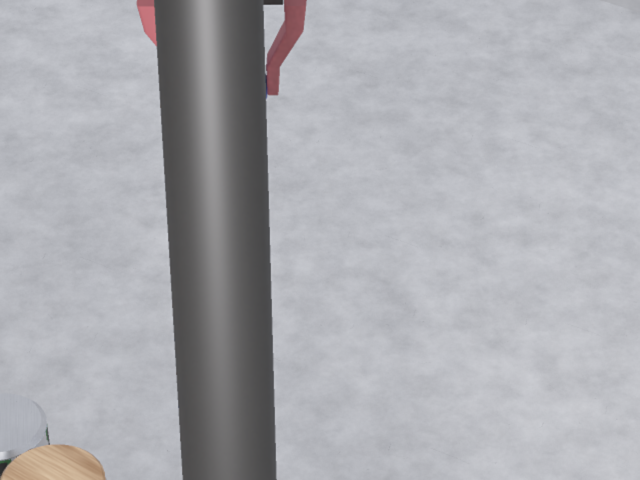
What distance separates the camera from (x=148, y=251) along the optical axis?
10.707ft

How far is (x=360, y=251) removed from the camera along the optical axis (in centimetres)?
326.0

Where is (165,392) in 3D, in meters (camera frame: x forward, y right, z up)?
(2.990, -0.240, -0.237)

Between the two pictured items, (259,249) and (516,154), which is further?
(516,154)

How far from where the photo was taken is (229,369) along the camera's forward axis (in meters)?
0.940

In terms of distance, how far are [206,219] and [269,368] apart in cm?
10.1

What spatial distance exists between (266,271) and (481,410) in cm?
205.9

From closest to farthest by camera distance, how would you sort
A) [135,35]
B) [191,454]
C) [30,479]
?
[191,454] < [30,479] < [135,35]

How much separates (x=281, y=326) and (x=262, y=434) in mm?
2140

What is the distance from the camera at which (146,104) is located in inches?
141.98

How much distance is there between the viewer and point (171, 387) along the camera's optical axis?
2999 millimetres

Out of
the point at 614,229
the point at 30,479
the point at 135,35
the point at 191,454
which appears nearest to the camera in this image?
the point at 191,454

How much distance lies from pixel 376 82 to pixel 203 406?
273.8cm

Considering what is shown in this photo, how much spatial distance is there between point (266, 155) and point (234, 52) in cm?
6.5

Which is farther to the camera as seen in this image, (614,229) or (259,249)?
(614,229)

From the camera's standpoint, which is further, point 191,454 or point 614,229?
point 614,229

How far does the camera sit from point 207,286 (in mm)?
915

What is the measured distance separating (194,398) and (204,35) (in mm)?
200

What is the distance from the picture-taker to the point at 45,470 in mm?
1411

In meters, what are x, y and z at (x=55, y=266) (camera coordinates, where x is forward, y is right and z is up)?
(3.233, -0.444, -0.044)

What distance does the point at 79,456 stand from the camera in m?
1.422

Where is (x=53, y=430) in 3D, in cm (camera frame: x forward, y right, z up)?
(292.6, -40.4, -28.9)

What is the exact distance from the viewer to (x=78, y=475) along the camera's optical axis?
140.7 centimetres
